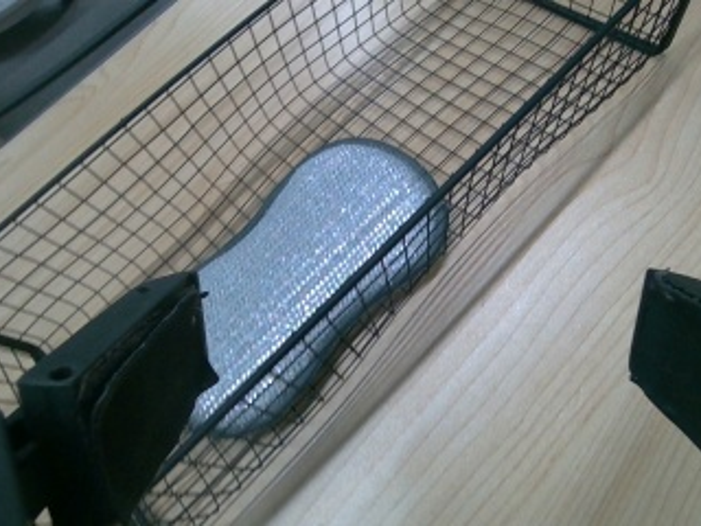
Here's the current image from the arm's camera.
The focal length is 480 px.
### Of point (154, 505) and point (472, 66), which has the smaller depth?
point (154, 505)

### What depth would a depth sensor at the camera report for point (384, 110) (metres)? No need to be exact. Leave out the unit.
0.29

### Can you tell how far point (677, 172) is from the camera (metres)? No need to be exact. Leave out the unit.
0.23

